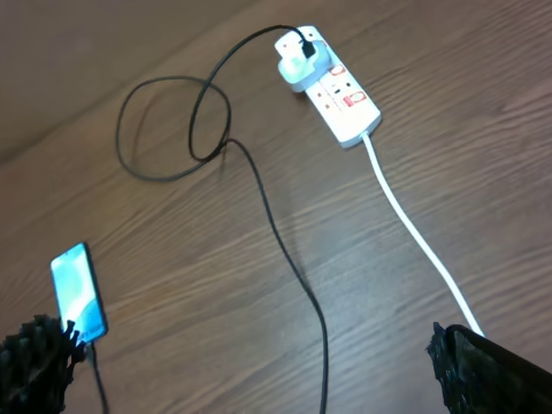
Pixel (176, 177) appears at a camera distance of 0.586 meters.
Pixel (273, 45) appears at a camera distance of 0.601 meters.
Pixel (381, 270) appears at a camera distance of 0.455 meters.
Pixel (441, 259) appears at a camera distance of 0.439 meters.
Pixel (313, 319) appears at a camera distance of 0.464 meters.
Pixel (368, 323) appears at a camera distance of 0.443 meters.
